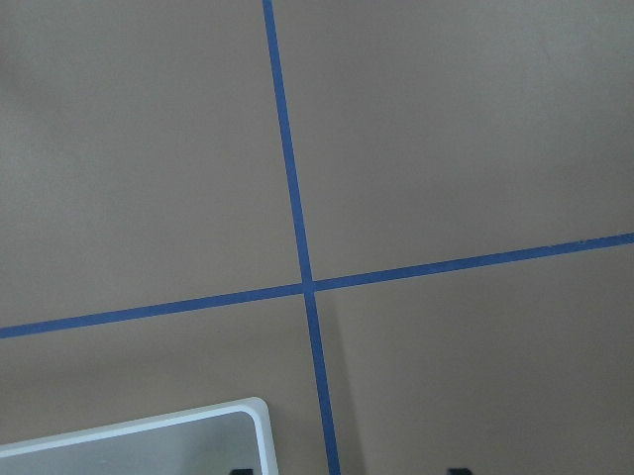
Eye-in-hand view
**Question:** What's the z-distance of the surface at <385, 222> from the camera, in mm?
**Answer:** 445 mm

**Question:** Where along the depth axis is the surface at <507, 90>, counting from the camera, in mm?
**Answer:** 466 mm

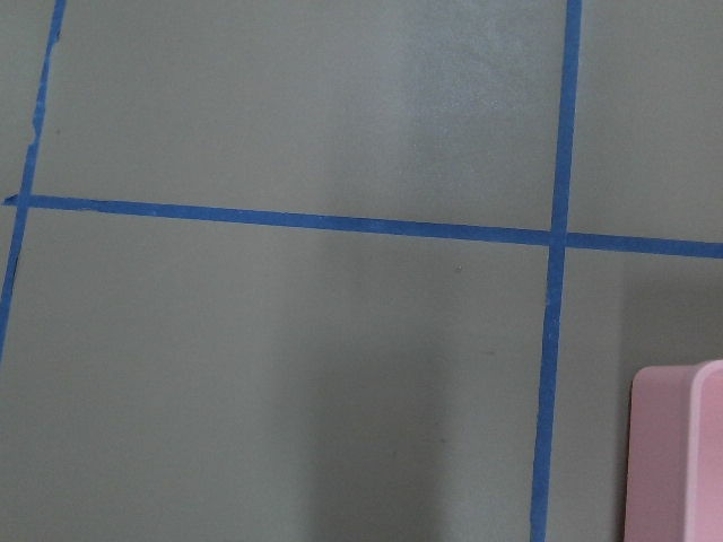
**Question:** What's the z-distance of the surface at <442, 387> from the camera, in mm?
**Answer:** 343 mm

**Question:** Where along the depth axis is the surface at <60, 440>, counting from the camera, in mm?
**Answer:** 380 mm

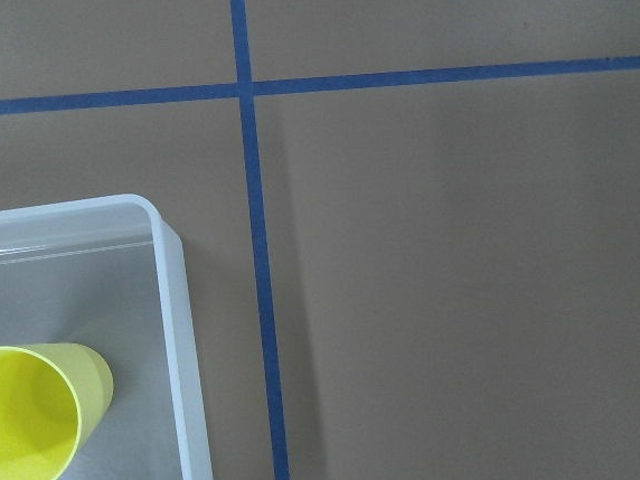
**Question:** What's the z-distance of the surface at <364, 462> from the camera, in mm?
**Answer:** 362 mm

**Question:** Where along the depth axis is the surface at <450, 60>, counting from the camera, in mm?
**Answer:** 389 mm

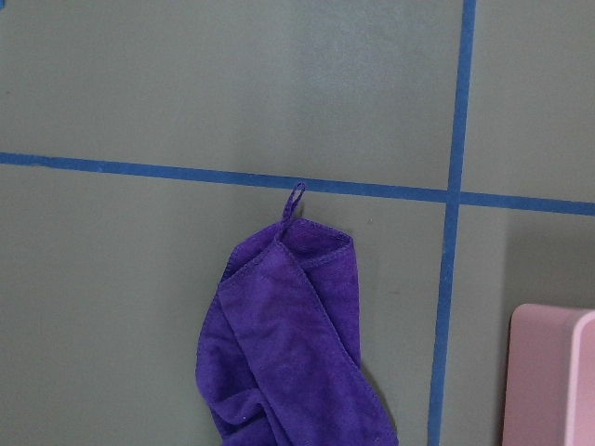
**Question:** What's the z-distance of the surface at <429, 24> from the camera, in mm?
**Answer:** 346 mm

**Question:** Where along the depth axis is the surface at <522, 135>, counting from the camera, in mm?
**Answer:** 336 mm

